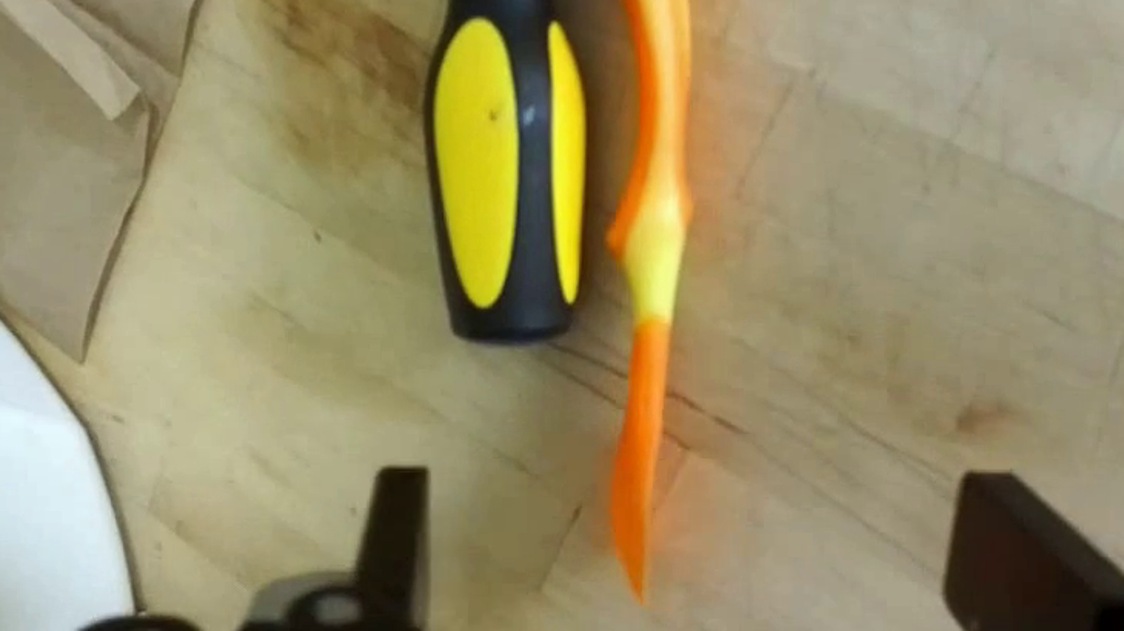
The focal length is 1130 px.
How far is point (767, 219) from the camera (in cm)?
20.5
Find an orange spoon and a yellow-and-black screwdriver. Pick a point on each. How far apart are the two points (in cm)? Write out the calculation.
Orange spoon: pixel (642, 260), depth ≈ 20.6 cm
Yellow-and-black screwdriver: pixel (505, 94), depth ≈ 19.9 cm
Offset in the image plane ≈ 3.8 cm
Depth offset = 20.6 - 19.9 = 0.7 cm
Straight-line distance = √(offset in the image plane² + depth offset²) = √(3.8² + 0.7²) = 3.9 cm
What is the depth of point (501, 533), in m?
0.248
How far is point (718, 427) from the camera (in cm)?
21.8
